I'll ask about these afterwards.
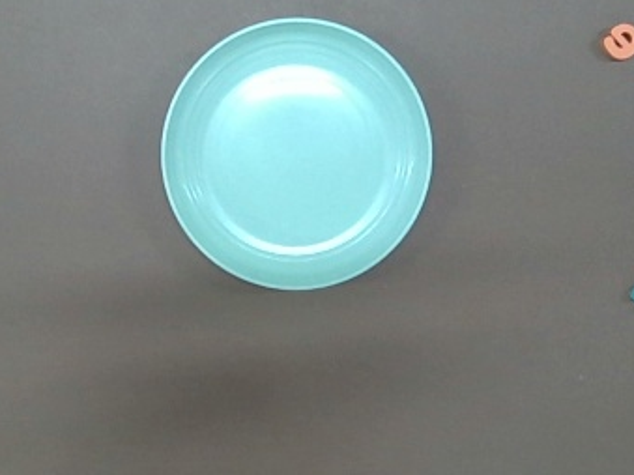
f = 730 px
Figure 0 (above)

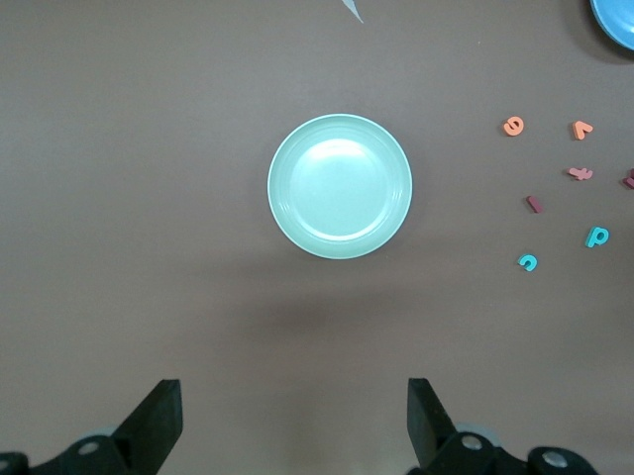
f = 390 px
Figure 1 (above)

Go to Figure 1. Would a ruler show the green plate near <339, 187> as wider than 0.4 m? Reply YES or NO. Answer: NO
